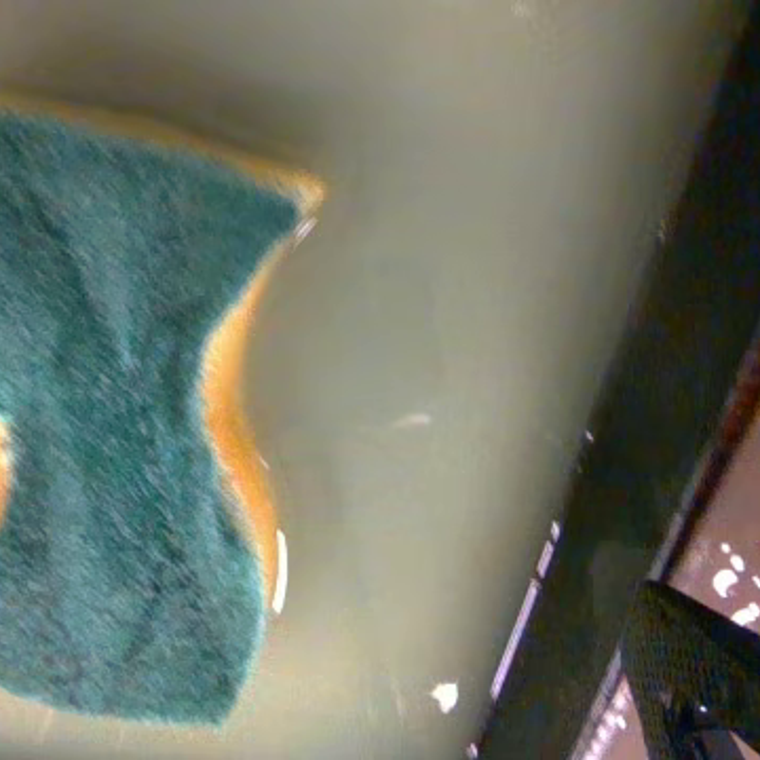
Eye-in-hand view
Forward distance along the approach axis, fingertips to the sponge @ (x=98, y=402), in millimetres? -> 41 millimetres
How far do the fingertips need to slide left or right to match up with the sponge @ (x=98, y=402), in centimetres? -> 3.6 centimetres to the left
